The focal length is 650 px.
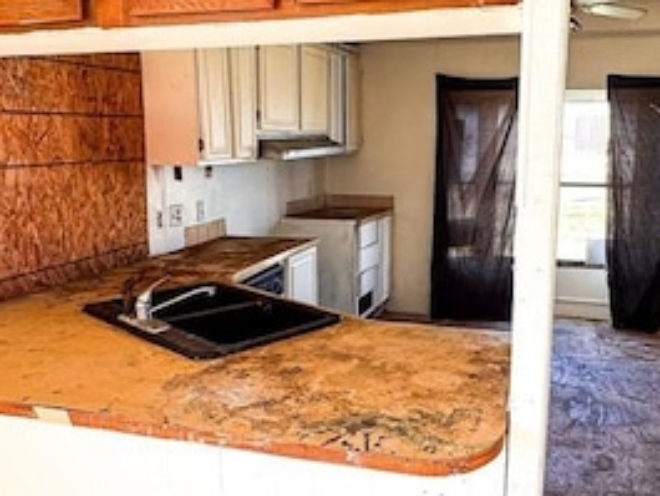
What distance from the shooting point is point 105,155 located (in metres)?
2.77

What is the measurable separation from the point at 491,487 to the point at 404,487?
0.18 meters

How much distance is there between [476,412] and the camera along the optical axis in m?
1.33

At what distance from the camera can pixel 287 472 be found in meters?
1.44

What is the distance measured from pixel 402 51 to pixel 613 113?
1.69m

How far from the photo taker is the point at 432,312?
209 inches

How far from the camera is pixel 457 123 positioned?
16.3 feet

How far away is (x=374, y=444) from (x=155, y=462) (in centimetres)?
61

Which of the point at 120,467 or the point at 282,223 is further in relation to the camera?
the point at 282,223

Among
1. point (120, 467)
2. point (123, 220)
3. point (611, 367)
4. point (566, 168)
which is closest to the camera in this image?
point (120, 467)

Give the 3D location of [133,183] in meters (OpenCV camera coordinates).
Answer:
(-0.85, -0.28, 2.97)

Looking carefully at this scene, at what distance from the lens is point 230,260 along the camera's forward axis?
3.15 m

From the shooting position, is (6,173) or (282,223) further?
(282,223)

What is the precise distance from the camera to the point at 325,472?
141cm

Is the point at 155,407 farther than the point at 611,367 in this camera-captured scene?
No

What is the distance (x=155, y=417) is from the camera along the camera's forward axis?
138cm

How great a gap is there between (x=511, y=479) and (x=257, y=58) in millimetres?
2751

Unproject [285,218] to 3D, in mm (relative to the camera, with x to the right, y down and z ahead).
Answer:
(-286, -204, 4599)

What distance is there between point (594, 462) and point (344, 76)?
3.19m

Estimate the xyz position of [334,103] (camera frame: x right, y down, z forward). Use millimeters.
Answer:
(63, -1023, 4650)

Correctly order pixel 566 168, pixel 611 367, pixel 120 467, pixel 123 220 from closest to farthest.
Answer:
pixel 120 467
pixel 123 220
pixel 611 367
pixel 566 168

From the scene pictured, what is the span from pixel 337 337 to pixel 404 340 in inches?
7.8

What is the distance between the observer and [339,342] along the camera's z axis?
6.01 ft
